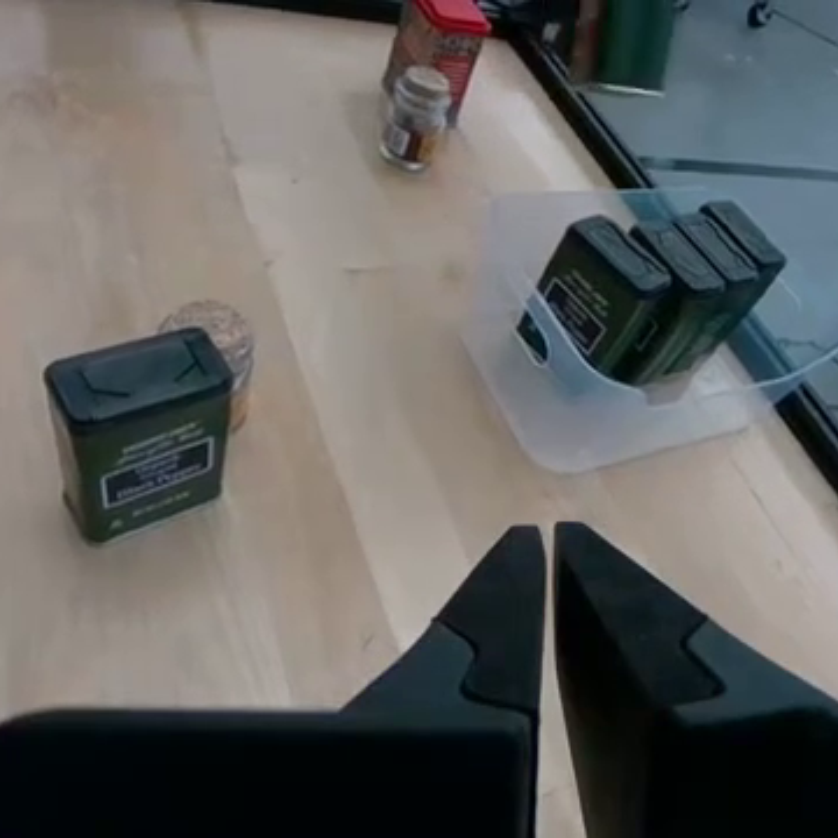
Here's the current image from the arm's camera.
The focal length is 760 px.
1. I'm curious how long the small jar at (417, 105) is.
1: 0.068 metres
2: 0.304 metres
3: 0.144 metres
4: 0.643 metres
1
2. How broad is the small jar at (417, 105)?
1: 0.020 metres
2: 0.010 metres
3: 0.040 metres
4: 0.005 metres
3
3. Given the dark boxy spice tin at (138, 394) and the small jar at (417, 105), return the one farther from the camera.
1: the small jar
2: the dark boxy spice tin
1
